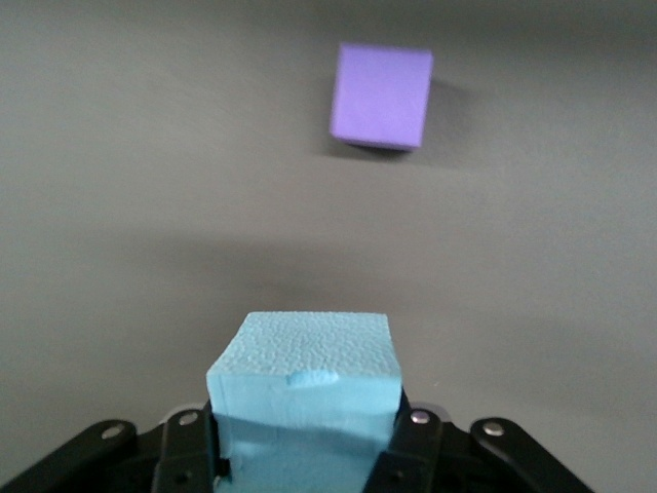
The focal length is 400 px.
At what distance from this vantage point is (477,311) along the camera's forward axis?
343 millimetres

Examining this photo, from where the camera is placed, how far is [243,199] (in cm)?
35.2

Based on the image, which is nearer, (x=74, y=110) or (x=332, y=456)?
(x=332, y=456)

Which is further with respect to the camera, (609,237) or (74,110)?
(74,110)

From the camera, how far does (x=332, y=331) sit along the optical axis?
0.491 feet

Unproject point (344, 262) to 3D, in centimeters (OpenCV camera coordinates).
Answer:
(1.2, 1.3, 35.0)

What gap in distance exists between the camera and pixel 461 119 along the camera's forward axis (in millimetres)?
319

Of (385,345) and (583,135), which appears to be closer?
(385,345)

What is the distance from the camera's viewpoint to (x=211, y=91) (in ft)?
1.113

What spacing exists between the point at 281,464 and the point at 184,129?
0.306 m

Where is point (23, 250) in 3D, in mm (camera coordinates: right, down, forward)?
(-304, 2, 388)

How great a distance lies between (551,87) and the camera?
30.7 cm

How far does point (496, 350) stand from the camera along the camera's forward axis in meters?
0.347

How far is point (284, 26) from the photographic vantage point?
0.323 metres

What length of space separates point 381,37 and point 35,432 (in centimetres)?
52.4

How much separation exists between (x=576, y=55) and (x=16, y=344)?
1.901 feet

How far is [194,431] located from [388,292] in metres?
0.257
